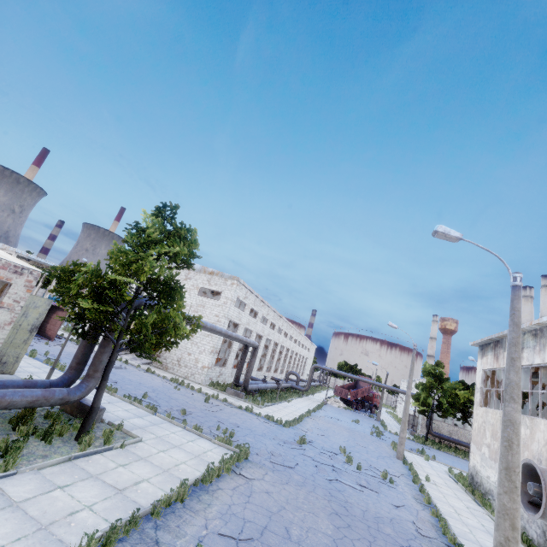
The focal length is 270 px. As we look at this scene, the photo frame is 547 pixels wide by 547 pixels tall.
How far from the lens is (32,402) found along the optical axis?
8797 millimetres

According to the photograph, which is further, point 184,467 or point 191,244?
point 191,244

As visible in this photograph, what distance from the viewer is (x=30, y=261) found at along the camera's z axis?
1976 inches

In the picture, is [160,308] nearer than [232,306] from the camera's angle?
Yes

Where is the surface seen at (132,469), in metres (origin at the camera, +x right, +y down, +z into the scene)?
(-4.46, 6.18, 8.62)

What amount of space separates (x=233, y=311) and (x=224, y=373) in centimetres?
715

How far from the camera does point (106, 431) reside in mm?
10141

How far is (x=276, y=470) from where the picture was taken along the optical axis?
39.2ft

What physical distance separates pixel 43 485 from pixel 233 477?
19.4 feet

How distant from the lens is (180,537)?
6.46 m

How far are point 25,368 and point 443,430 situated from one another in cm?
4701

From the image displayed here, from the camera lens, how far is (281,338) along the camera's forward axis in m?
49.6

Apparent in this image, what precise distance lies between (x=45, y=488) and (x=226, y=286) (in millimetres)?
23774

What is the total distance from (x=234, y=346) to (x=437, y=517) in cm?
2338

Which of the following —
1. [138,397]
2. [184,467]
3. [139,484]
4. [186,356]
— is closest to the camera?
[139,484]

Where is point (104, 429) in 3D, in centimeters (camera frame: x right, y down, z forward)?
(-667, 617, 1081)

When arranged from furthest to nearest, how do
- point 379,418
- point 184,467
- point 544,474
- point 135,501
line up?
point 379,418 → point 544,474 → point 184,467 → point 135,501

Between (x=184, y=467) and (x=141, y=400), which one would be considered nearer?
(x=184, y=467)

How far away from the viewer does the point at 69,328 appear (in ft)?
119

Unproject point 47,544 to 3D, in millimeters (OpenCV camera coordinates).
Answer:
(-4327, 5193, 5234)

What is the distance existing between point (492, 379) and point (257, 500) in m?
20.4

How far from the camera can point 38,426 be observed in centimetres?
947

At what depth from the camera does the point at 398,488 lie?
14.5 m
